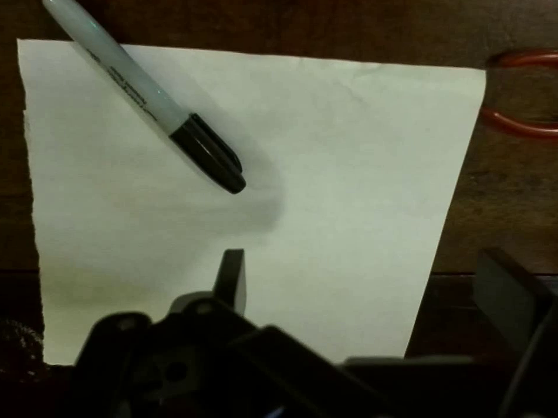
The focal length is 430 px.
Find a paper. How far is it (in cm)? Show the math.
Pixel: (332, 190)
Endpoints: (33, 201), (444, 223)
Apparent size = sqrt((444 - 33)^2 + (223 - 201)^2) = 412 px
Physical size ≈ 26.6 cm
Distance from the camera = focal length * physical size / apparent size = 430 * 26.6 / 412 = 27.8 cm
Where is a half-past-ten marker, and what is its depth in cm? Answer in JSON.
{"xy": [138, 84], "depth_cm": 22.7}
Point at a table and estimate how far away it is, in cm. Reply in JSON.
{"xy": [550, 201], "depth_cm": 27.1}
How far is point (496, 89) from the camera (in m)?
0.23
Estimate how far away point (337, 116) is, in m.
0.24
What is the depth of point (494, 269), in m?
0.15
